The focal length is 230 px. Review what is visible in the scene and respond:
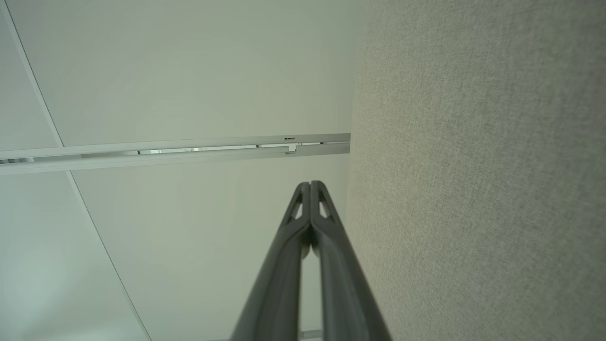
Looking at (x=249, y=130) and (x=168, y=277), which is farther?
(x=168, y=277)

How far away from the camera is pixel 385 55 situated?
323mm

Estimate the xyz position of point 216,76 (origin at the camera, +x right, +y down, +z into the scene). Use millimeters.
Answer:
(-264, -290, 715)

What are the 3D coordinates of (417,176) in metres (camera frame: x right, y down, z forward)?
(0.122, 0.007, 0.245)

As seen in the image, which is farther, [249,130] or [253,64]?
[249,130]

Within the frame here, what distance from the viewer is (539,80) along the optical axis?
0.127 m

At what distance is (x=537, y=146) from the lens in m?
0.130

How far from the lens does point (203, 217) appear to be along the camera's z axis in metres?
0.868

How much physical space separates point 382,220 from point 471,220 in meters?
0.159

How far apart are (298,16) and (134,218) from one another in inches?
34.71

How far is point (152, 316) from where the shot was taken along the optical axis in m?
1.008

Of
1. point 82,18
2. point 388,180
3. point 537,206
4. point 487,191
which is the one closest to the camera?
point 537,206

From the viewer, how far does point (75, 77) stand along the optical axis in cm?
67.6

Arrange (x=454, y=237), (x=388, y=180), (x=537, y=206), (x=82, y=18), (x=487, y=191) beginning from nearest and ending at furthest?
(x=537, y=206) → (x=487, y=191) → (x=454, y=237) → (x=388, y=180) → (x=82, y=18)

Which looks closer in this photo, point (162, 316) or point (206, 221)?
point (206, 221)

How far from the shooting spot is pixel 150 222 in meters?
0.848

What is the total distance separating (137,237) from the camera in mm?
863

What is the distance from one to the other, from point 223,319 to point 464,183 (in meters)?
1.228

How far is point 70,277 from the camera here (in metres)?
0.866

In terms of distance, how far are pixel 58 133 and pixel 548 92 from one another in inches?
44.38

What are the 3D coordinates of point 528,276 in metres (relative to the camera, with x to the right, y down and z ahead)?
(0.141, 0.067, 0.138)

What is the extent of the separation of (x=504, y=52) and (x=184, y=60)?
0.772m

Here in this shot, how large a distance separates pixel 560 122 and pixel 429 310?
201 millimetres
